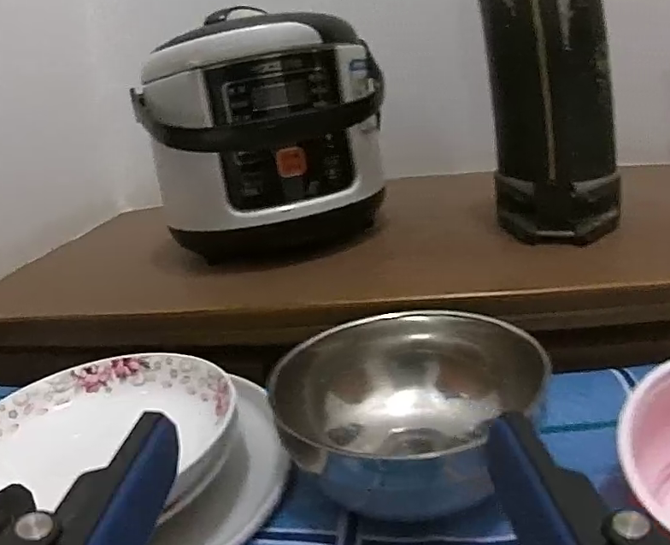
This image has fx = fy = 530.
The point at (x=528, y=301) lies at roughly 32 centimeters from the camera.
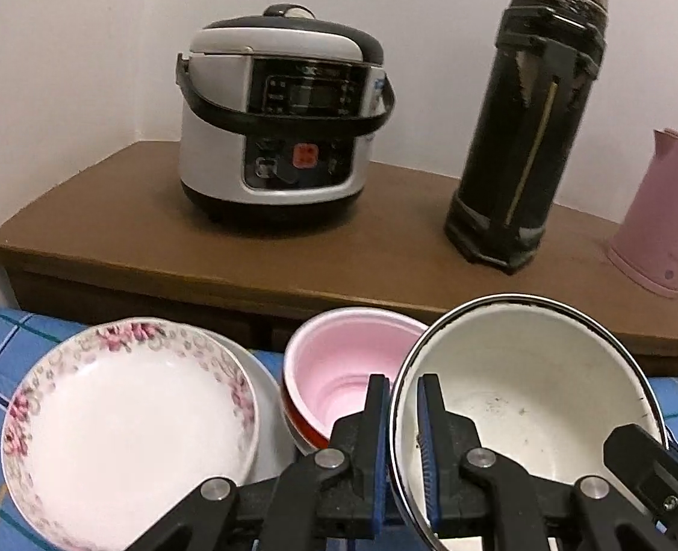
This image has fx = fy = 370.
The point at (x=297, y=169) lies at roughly 32 centimeters from the camera.
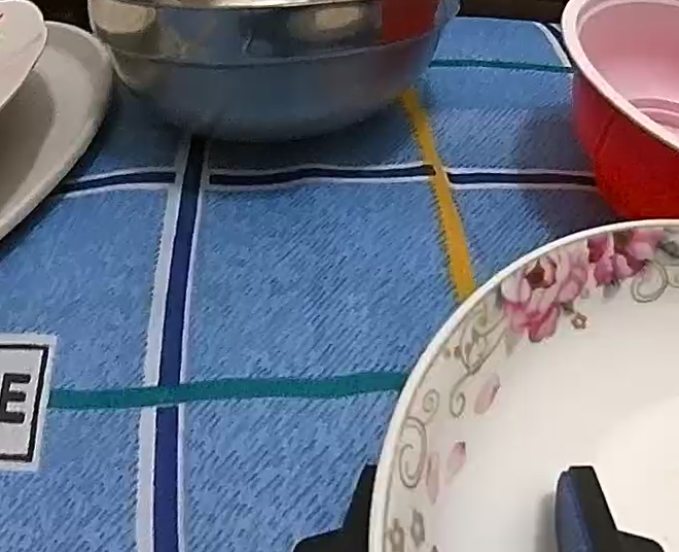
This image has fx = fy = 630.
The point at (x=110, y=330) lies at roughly 16 centimeters from the camera.
